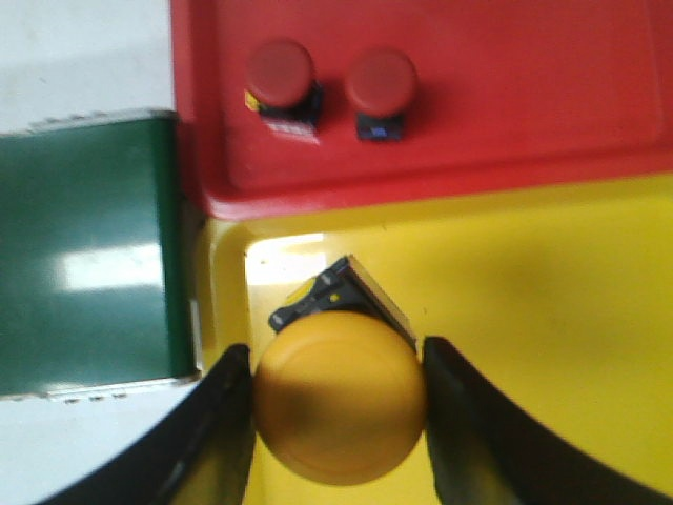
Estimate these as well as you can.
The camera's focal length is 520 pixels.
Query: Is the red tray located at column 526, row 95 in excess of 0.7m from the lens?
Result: No.
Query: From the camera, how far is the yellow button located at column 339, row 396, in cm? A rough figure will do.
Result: ~10cm.
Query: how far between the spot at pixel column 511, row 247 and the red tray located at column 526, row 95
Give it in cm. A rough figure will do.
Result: ~10cm.
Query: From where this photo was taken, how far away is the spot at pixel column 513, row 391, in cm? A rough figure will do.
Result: ~33cm.
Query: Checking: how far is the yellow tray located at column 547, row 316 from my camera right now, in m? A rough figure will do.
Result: ~0.33m.
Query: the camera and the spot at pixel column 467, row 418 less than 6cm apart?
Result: No.
